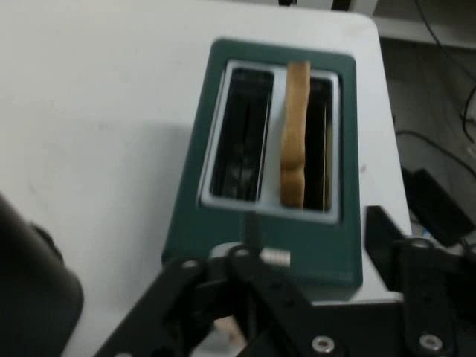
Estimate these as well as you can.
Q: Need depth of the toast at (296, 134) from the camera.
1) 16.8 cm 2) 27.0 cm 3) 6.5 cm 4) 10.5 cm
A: 2) 27.0 cm
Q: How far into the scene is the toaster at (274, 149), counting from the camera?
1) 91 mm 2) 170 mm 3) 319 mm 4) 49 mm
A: 3) 319 mm
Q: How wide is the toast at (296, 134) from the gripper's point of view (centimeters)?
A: 1.4 cm
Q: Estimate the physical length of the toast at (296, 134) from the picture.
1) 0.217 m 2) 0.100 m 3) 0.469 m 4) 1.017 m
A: 2) 0.100 m
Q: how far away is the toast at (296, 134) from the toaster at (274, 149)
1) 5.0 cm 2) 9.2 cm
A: 1) 5.0 cm
